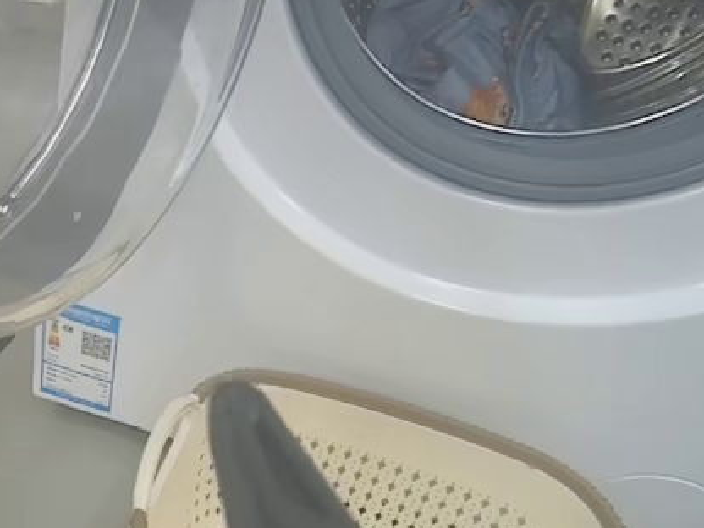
Q1. What's the front-to-back distance from pixel [679, 357] to pixel [461, 12], relative to the camera (cm)? A rough figure will do. Return JSON.
A1. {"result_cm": 10}

Q2. How far from the camera would you say pixel [339, 222] is (cm)? A rough figure will do. Return JSON.
A2. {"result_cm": 56}

Q3. camera to pixel [390, 154] distance pls
Measure in cm. A rough figure will do. Return JSON.
A3. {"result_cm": 54}

Q4. Pixel [669, 361] — depth (cm)? A rough figure will do. Return JSON.
A4. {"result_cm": 58}

Q5. Need depth of pixel [501, 288] from the camera. Measure in cm. A rough figure will do. Return JSON.
A5. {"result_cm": 58}

Q6. Range to pixel [319, 297] (cm)? A rough figure will do. Return JSON.
A6. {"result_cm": 57}

